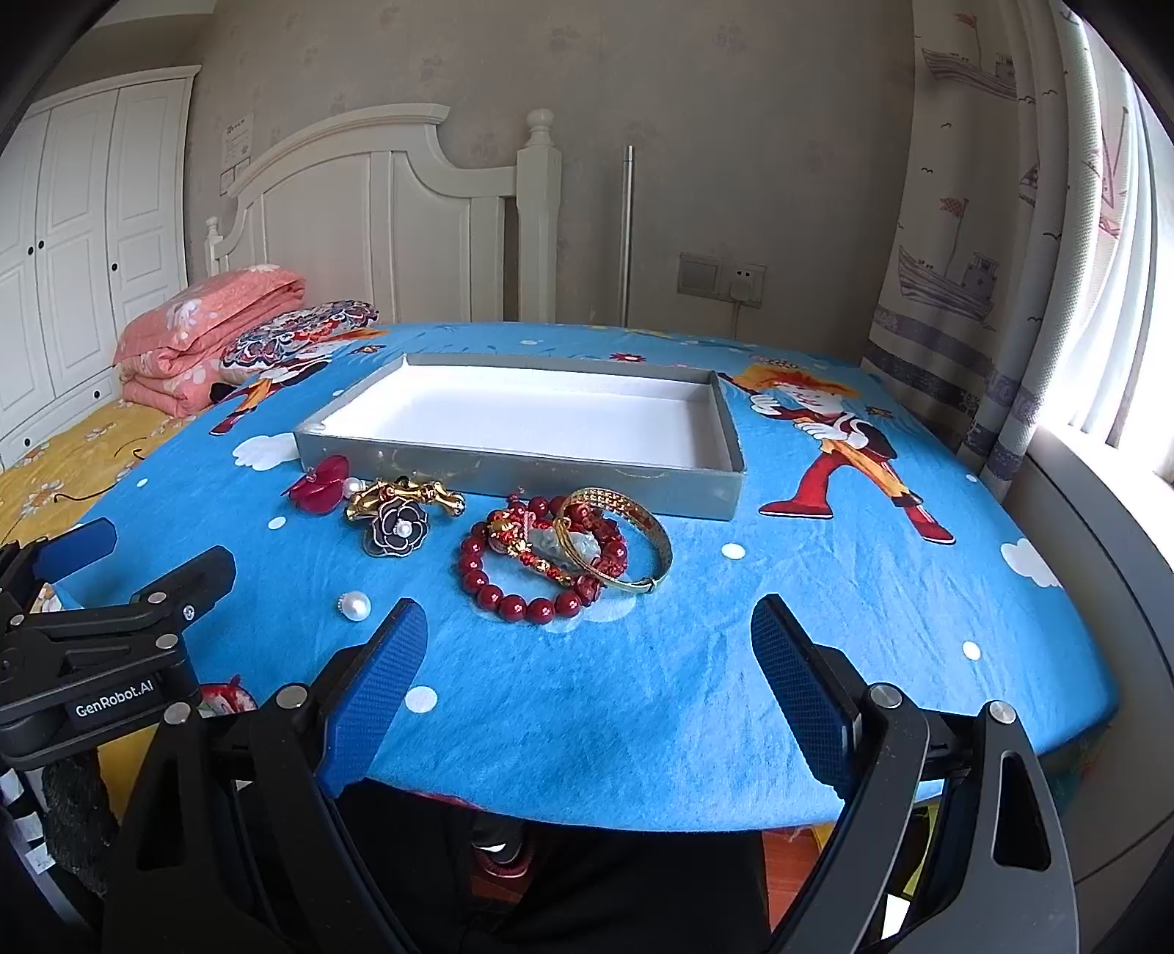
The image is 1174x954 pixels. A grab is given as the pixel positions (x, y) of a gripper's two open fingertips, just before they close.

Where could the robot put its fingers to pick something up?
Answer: [[356, 640], [358, 587]]

